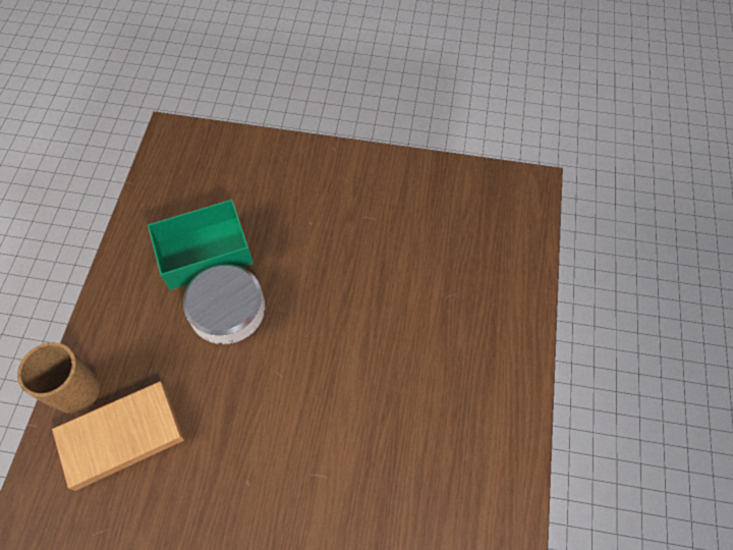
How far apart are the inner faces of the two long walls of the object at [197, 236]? 6.5 centimetres
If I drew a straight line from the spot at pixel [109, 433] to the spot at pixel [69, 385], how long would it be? 6.6 centimetres
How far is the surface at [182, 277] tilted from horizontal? 90°
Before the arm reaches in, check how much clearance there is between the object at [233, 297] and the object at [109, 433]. 6.4 centimetres
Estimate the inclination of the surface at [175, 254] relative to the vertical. 90°
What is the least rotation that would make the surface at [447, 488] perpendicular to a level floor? 90°
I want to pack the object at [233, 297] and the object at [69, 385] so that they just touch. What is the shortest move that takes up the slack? 10.9 centimetres
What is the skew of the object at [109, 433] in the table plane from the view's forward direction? 63°
